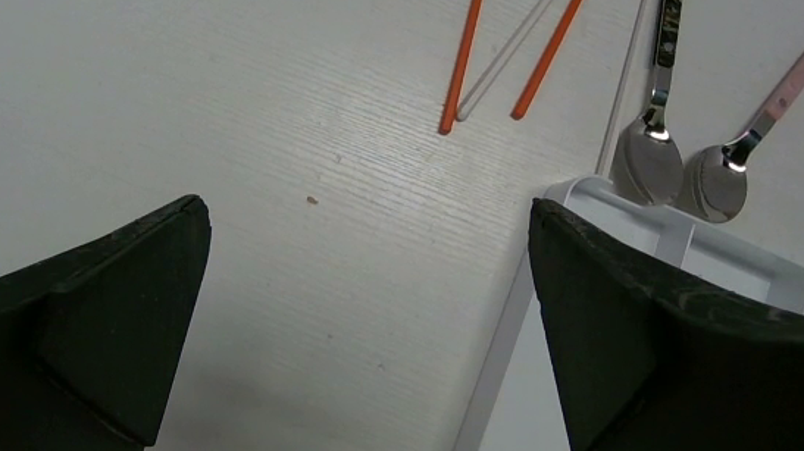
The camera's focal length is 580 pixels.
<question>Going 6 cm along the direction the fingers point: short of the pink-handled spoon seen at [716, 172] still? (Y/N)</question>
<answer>Y</answer>
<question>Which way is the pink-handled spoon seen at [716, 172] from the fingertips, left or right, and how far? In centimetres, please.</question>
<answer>It's 21.3 cm to the right.</answer>
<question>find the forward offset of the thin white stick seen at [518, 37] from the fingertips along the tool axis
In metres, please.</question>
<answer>0.215 m or so.</answer>
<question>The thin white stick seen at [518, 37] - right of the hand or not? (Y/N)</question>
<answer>Y</answer>
